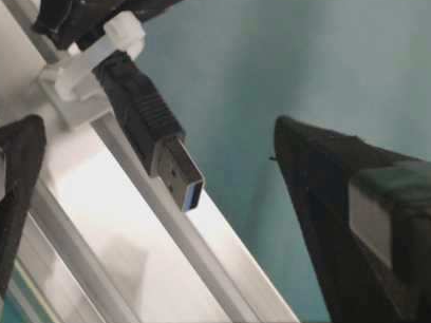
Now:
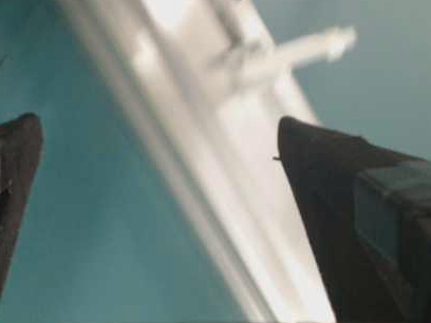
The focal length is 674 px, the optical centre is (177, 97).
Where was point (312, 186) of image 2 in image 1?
on the gripper
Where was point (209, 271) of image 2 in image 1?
out of view
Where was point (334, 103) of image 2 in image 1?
out of view
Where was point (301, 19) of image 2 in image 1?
hidden
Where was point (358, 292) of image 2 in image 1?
on the gripper
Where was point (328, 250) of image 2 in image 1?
on the gripper
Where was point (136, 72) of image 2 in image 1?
out of view
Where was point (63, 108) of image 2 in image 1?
out of view
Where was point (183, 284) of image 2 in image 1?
out of view
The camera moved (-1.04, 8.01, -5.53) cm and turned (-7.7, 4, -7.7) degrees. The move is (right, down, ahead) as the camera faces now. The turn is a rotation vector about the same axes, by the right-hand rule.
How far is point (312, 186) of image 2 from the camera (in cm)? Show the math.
Match in image 1: it moves with the camera, so can't triangulate
Depth by eye ≈ 14.1 cm
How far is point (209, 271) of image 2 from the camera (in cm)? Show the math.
Match in image 1: out of view, so can't triangulate
Depth by eye ≈ 26.2 cm
